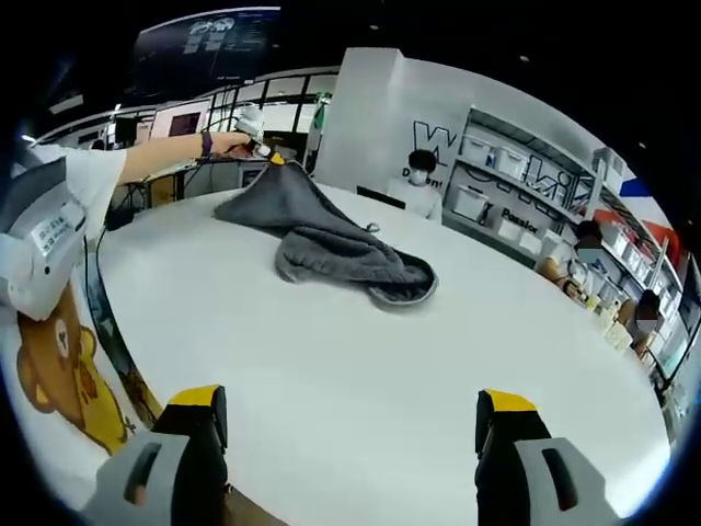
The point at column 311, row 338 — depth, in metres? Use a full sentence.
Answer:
The camera is separated from the point at column 311, row 338 by 0.284 m.
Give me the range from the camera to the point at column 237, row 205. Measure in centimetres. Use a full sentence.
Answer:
The camera sees the point at column 237, row 205 at a depth of 53.8 cm.
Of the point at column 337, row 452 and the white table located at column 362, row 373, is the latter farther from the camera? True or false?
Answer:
true
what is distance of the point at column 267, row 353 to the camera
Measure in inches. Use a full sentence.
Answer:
Along the camera's viewing axis, the point at column 267, row 353 is 9.7 in out.
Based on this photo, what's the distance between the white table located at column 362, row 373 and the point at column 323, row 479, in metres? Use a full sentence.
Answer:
The direct distance between the white table located at column 362, row 373 and the point at column 323, row 479 works out to 0.133 m.
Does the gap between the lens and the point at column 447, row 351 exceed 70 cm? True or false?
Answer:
false
